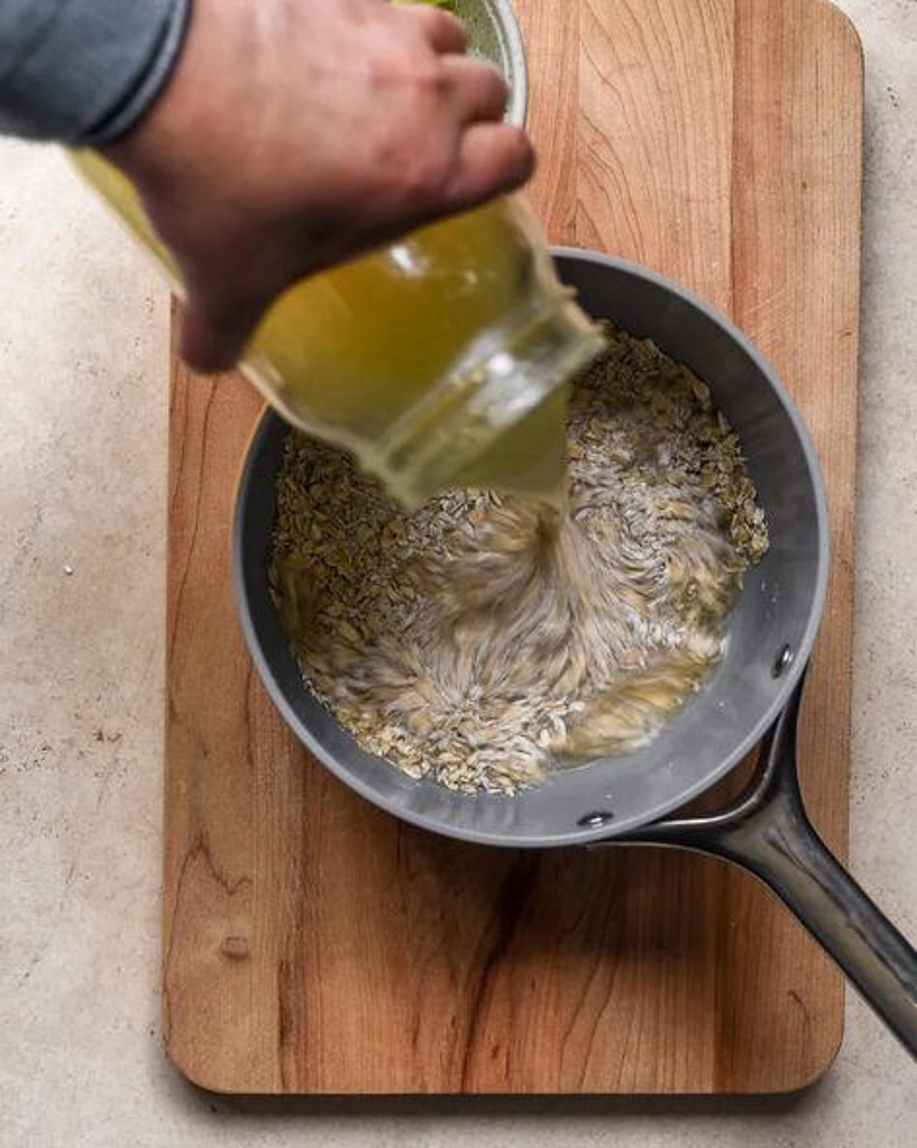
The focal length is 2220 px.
Quick one: depth of the pan rim located at (658, 805), in meters?
0.730
What distance separates the jar lip located at (485, 400) from the camera, in meters?
0.596
Which one is farther, camera-wise: the gray nonstick pan located at (706, 716) or the glass jar located at (421, 350)?
gray nonstick pan
Please report the distance between the lens and the surface at (202, 181). Answer in meters.
0.512
Estimate how far from the lens the surface at (510, 660) is. Answer in meters.
0.796
From where this photo was taken, how far away is the surface at (287, 958), in meters?
0.792
Give me the depth of the surface at (128, 889). Answer in meters.
0.839
How far would I have to move to get from the gray nonstick pan located at (706, 716) to the glass jar located at (421, 350) in a straight line, in meters?
0.238
